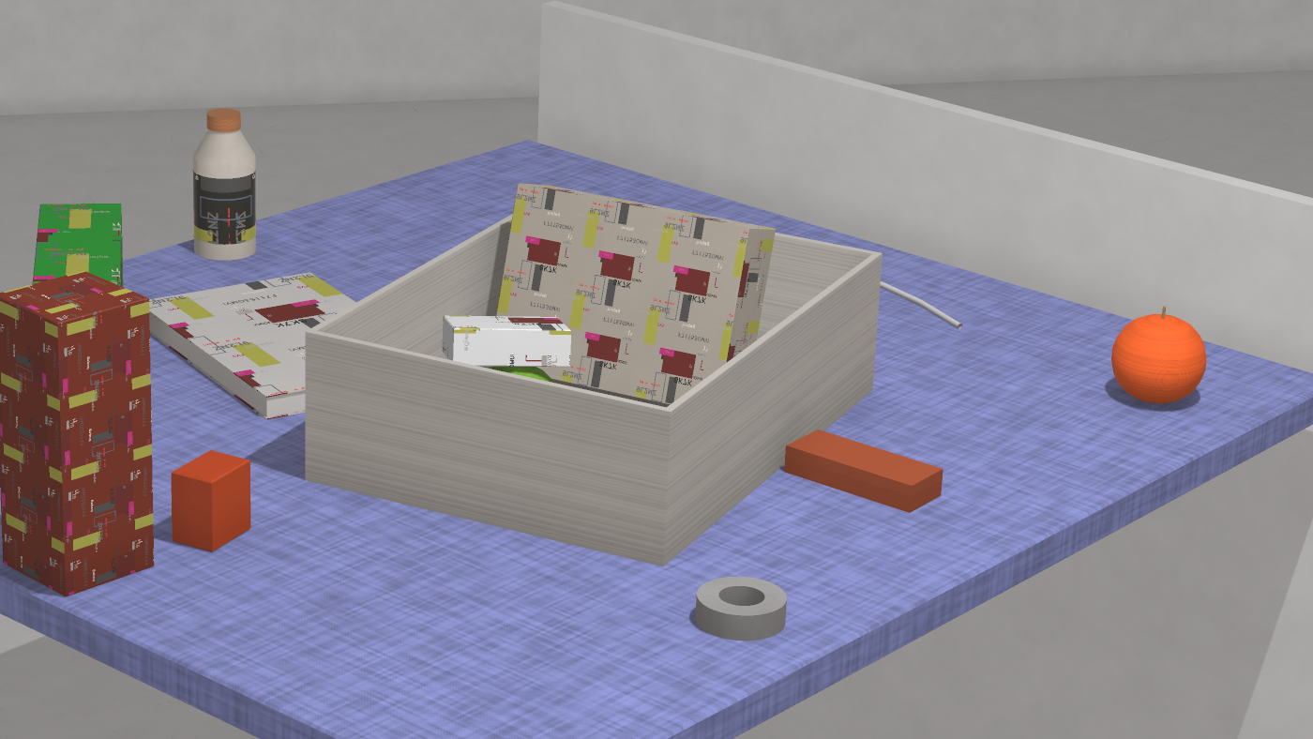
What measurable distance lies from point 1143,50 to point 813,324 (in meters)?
3.649

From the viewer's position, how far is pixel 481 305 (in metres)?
2.562

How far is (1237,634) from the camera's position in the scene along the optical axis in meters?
2.817

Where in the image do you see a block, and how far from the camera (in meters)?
(864, 471), 2.369 meters

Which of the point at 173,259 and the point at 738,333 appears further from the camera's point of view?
the point at 173,259

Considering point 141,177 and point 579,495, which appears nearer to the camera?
point 579,495

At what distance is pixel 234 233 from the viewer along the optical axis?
9.214ft

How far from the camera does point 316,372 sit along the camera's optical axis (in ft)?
7.634

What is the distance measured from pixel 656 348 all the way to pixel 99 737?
1123mm

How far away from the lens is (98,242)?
2.611m

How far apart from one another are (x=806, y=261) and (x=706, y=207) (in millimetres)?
457

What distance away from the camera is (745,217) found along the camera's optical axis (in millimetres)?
2991

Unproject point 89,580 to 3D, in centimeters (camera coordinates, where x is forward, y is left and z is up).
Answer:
(216.9, 39.3, -14.6)

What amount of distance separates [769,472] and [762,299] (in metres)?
0.170

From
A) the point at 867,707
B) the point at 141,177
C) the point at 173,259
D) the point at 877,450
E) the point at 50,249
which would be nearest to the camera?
the point at 877,450

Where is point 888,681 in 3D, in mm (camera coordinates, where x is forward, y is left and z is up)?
(3102, -230, -309)

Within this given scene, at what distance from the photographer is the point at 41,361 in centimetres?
210.9

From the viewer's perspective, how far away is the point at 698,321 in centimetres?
247.2
